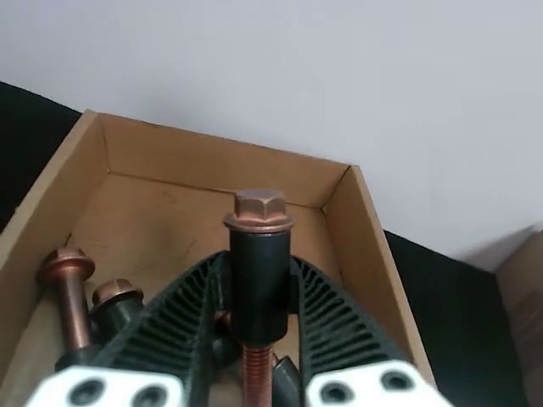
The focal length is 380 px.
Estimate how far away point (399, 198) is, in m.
0.240
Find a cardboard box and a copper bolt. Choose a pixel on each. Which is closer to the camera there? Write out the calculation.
Cardboard box: at (134, 192), depth ≈ 21.6 cm
Copper bolt: at (66, 267), depth ≈ 15.7 cm
Comparison: 15.7 < 21.6
Answer: copper bolt
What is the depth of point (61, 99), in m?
0.245
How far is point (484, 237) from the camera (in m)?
0.245
